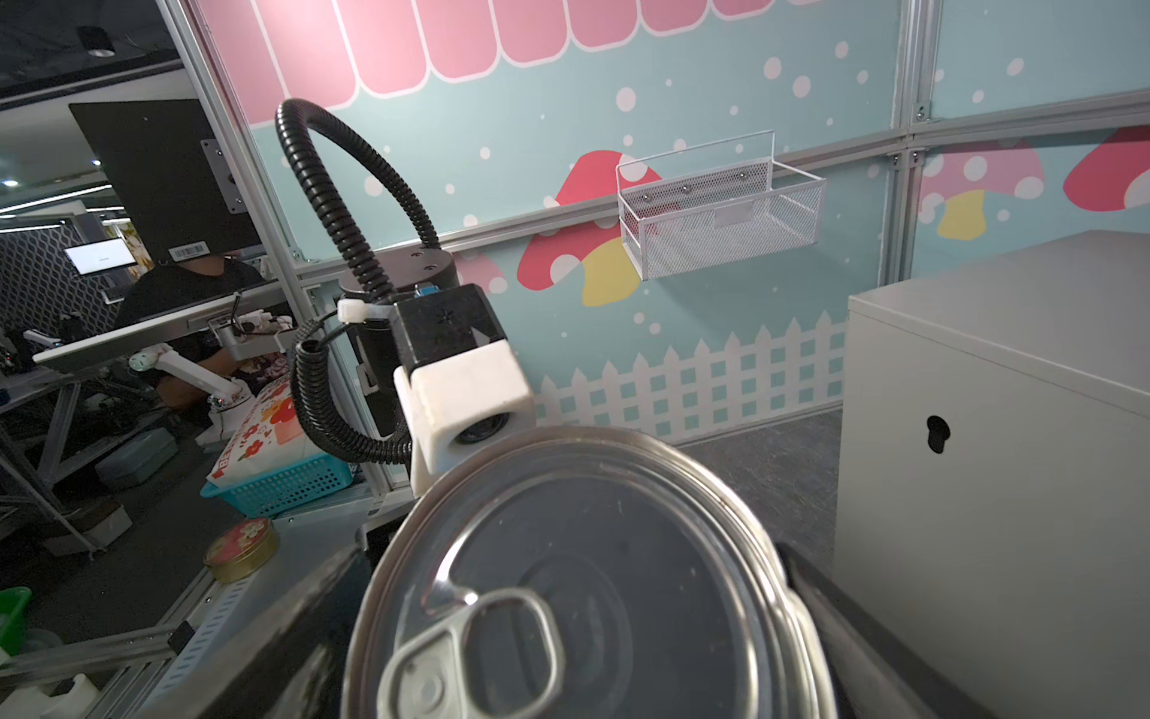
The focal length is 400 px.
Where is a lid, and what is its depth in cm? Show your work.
Position in the image: (536, 622)
Endpoints: (375, 573), (781, 571)
Span in pixels = √((781 − 375)² + (573 − 571)²) = 406 px
Real span ≈ 7.9 cm
Depth = focal length × real span / span in pixels = 400 × 7.9 / 406 = 7.8 cm
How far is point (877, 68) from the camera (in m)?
0.632
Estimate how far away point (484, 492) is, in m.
0.088
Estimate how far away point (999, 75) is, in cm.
53.4
